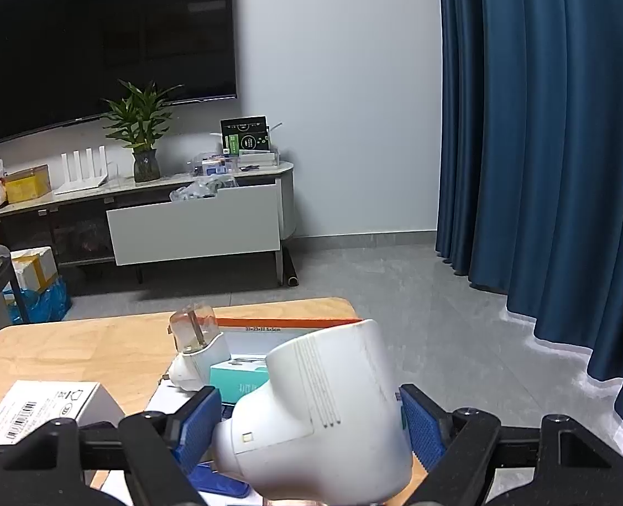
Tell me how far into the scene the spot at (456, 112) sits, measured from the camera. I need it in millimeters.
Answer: 1602
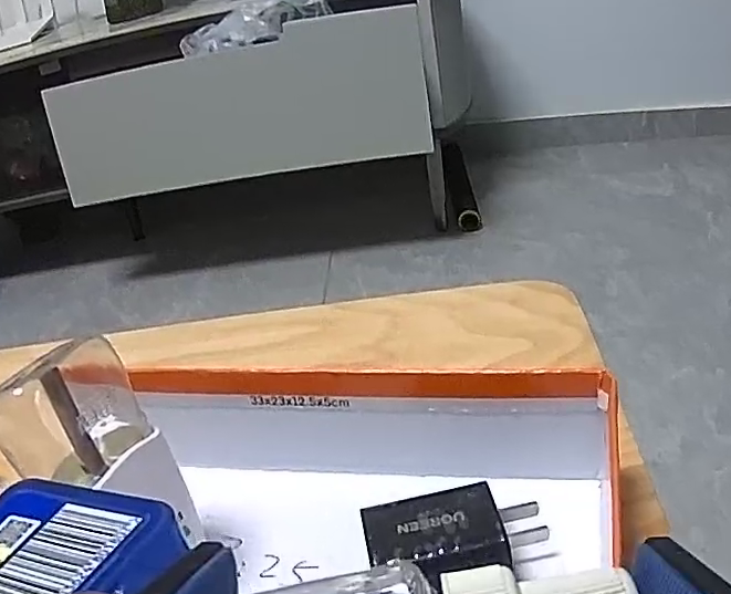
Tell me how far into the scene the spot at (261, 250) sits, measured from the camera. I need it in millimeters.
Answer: 1482
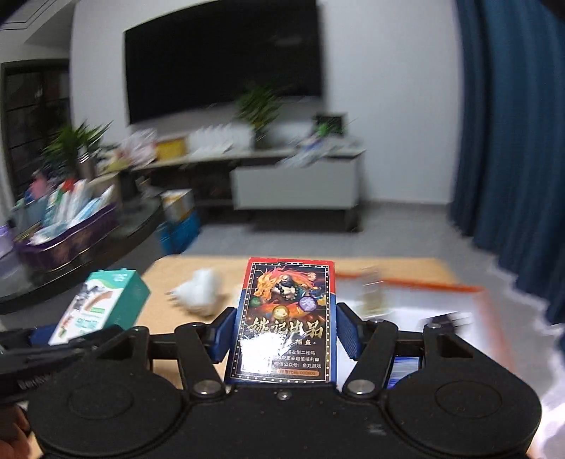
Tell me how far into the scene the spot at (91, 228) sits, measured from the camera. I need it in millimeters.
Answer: 456
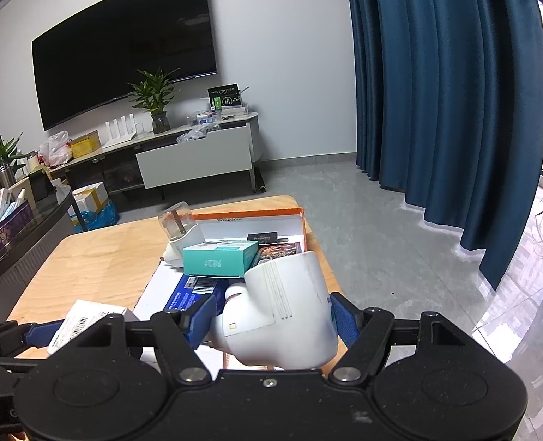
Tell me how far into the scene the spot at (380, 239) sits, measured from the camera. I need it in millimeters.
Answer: 1042
